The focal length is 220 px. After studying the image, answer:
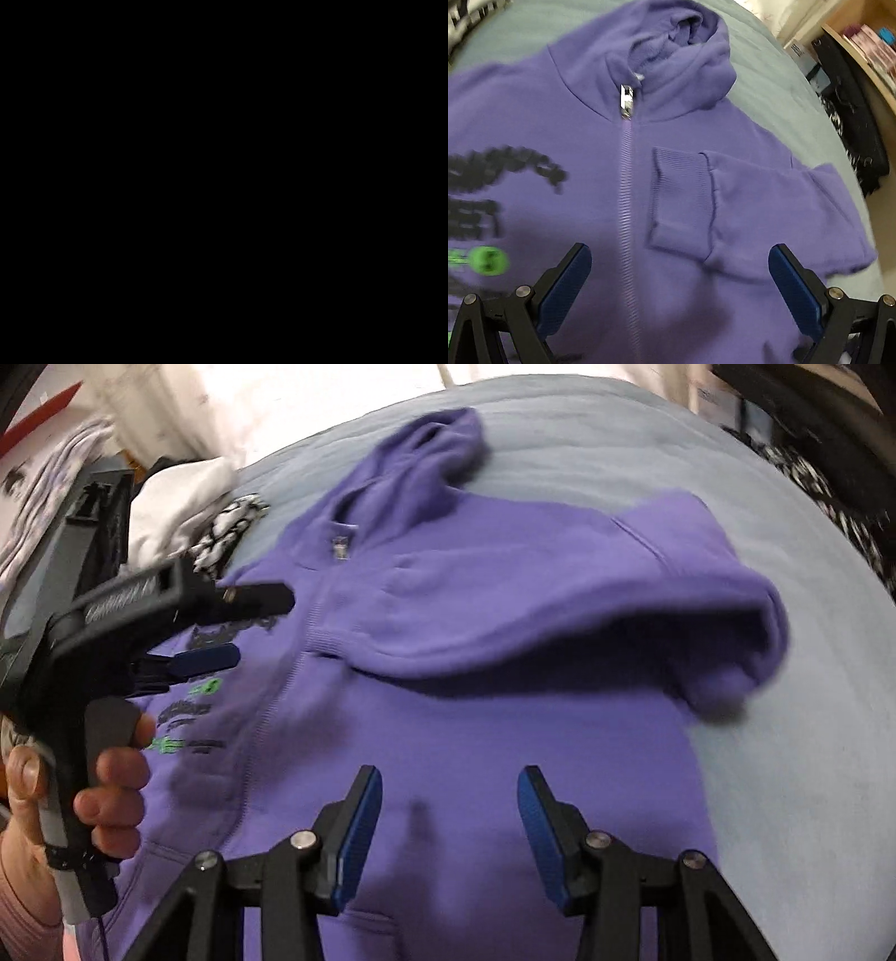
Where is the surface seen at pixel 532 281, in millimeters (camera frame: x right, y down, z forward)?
(-86, 61, 105)

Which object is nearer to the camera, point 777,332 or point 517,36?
point 777,332

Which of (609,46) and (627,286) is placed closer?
(627,286)

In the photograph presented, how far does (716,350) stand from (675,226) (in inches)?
4.15

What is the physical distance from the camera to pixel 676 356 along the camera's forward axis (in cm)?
11.7

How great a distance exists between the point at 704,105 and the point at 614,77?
0.352ft

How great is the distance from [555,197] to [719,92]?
20.3 centimetres

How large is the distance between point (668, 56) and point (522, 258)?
0.799ft

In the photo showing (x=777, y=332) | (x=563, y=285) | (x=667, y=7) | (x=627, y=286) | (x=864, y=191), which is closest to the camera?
(x=563, y=285)

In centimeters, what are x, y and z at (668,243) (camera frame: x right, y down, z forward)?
(-0.3, 4.4, 15.3)

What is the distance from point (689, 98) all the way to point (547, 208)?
177 mm

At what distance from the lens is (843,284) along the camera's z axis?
0.237 metres

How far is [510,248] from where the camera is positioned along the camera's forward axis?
10.6 cm

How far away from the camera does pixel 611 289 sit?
0.410 ft

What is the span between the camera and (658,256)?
5.82 inches

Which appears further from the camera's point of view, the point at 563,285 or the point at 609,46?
the point at 609,46

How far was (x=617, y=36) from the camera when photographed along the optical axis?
0.709 ft

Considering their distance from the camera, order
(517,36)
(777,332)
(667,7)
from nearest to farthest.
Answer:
(777,332) < (517,36) < (667,7)

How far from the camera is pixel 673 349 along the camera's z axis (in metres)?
0.120

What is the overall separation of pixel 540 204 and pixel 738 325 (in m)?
0.177

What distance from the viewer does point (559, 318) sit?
67mm

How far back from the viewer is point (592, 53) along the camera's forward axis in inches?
7.58

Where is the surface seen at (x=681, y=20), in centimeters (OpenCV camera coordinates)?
(1.3, -25.7, 28.0)
